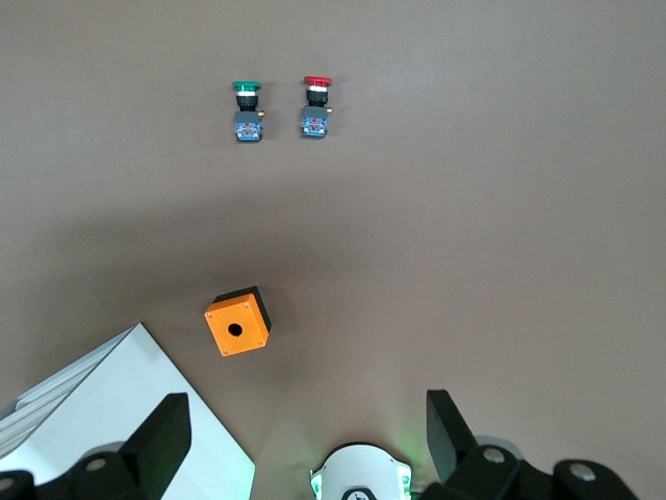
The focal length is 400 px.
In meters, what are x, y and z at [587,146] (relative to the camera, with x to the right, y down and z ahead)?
(0.363, -0.152, 0.575)

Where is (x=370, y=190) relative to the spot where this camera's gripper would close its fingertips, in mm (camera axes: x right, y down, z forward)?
(64, -152, 440)

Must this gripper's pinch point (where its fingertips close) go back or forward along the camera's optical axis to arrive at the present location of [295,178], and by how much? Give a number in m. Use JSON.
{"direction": "forward", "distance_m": 0.438}

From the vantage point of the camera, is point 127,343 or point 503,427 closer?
point 127,343

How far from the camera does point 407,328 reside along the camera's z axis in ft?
2.203

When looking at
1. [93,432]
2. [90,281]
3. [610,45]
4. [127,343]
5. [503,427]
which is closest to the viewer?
[93,432]

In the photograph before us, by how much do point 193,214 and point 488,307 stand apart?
495 millimetres

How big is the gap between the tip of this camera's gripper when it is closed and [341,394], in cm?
58.5

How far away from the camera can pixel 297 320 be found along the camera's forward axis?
672mm

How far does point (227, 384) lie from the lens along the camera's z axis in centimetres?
71.5

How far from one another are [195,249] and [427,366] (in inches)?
17.08

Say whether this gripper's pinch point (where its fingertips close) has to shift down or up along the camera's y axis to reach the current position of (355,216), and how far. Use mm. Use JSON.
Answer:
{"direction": "up", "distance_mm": 114}

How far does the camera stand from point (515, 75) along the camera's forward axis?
1.804ft

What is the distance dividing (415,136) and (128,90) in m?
0.416

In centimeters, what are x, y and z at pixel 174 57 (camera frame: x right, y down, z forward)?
(-22.4, -26.9, 55.5)

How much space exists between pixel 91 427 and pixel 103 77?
1.535 feet

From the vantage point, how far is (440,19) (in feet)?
1.744

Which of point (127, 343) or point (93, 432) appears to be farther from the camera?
point (127, 343)

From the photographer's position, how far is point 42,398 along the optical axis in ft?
1.881

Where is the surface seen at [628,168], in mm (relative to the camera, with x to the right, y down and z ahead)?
(427, -122, 583)

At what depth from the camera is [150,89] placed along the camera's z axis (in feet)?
1.865

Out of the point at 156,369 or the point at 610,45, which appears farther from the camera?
the point at 156,369

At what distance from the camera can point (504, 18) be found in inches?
20.83

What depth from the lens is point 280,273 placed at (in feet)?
2.125

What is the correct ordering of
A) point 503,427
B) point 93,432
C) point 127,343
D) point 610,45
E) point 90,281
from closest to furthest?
1. point 93,432
2. point 610,45
3. point 127,343
4. point 90,281
5. point 503,427

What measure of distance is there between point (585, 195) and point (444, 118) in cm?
24.3

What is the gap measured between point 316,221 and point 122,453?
51.8 cm
